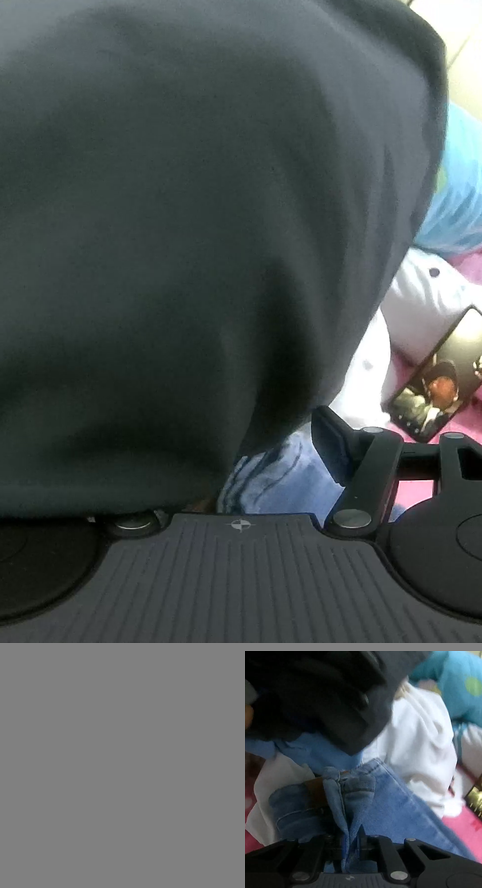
Depth estimate for the point at <429, 752>, please. (Unit: cm) Reply in plain English.

Around 22.9 centimeters.

Please report the distance between the lens and the point at <261, 860>. (Unit: cm) Reply in plain English.

5.4 centimeters.

Work out how far the point at <261, 860> is from the point at <389, 852>. (Unit: cm) Reply in plain English.

That's roughly 5.9 centimeters.

the point at <396, 713> further from lens than the point at <389, 852>

yes

which is deeper the point at <472, 766> or the point at <402, 719>
Reply in plain English.

That's the point at <472, 766>.

